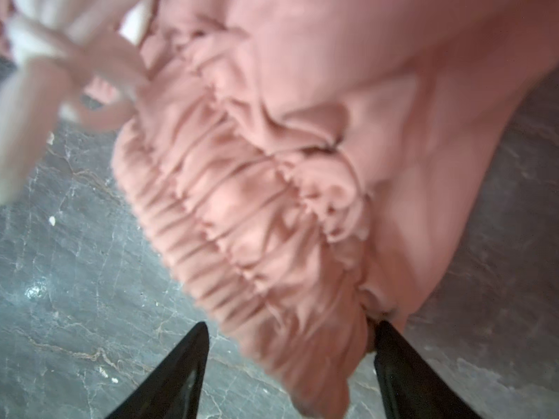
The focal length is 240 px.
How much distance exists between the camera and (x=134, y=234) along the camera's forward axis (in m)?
0.131

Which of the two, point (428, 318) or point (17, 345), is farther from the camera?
point (17, 345)

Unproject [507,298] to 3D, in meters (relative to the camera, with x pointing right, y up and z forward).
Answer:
(0.103, -0.038, 0.104)

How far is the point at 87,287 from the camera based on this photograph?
14.2cm

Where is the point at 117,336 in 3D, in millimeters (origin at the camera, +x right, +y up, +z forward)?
(-94, -70, 143)

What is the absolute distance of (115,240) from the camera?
0.134 m

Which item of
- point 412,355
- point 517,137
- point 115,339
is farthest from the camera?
point 115,339

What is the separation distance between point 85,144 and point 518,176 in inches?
8.20

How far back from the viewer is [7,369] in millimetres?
162

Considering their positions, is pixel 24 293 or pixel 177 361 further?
pixel 24 293

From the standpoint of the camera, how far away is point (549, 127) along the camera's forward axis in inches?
3.61

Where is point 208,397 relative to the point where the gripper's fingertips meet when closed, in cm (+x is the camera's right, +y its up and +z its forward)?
(-4.2, -5.2, 4.3)

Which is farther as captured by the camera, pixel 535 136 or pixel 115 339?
pixel 115 339

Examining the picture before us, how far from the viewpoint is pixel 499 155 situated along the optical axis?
96 millimetres

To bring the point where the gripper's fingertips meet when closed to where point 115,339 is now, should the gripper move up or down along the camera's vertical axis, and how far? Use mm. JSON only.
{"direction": "down", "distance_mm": 23}

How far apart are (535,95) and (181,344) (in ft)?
0.531

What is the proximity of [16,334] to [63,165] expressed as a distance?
110 mm

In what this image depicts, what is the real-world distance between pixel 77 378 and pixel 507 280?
0.795 feet

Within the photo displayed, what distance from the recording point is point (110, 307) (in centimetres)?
14.1

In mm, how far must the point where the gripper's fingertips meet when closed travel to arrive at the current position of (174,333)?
75

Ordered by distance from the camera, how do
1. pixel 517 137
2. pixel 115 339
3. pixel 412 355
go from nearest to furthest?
pixel 412 355 → pixel 517 137 → pixel 115 339

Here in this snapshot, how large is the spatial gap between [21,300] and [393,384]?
209mm

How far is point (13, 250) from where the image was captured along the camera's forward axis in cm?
14.7

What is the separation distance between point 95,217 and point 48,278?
5.1cm

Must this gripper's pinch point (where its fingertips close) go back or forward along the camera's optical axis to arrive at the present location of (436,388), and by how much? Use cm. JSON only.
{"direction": "back", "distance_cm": 3.4}

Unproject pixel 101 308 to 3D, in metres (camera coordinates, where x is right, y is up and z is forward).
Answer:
(-0.103, -0.054, 0.142)

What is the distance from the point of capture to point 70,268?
0.466ft
